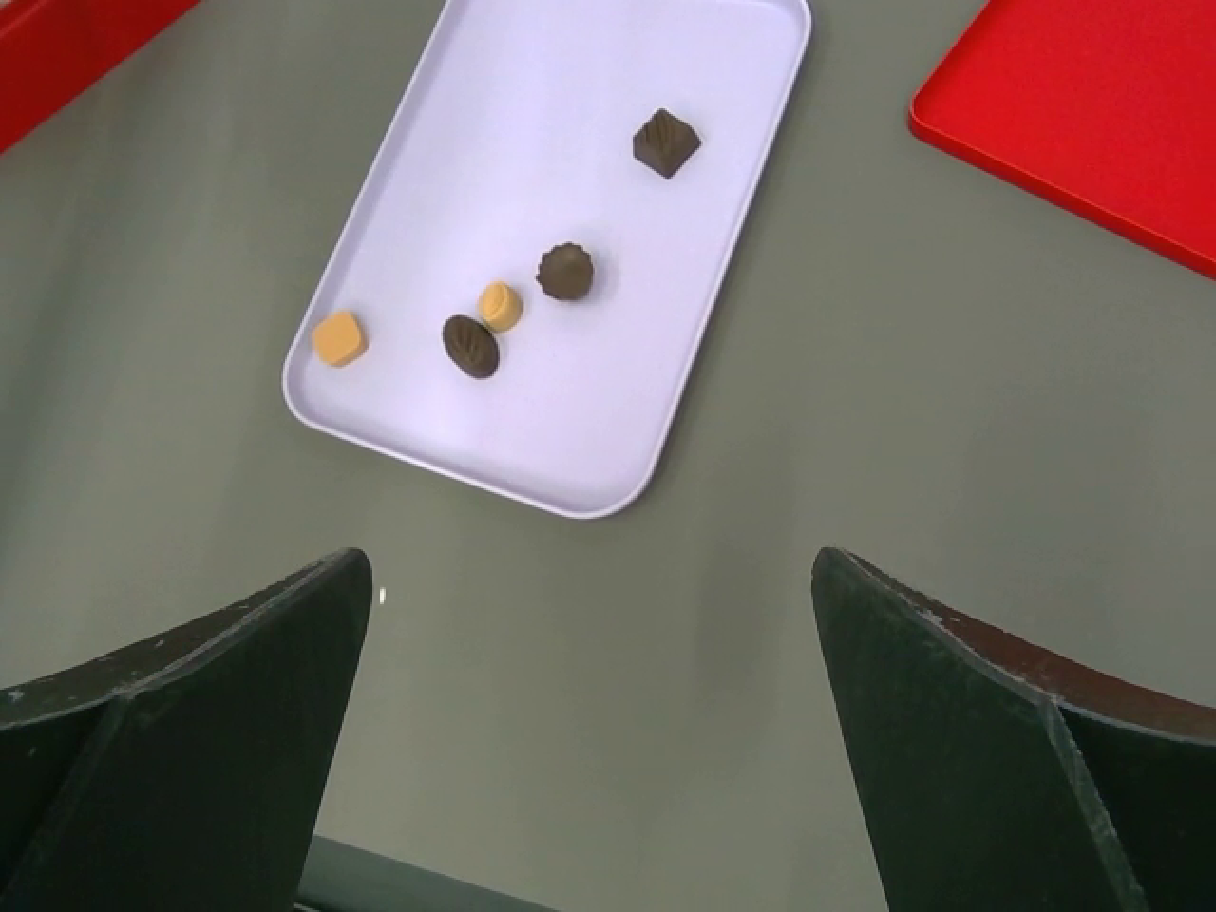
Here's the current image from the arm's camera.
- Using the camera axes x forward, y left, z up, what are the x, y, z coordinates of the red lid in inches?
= (13.5, -8.7, 6.4)
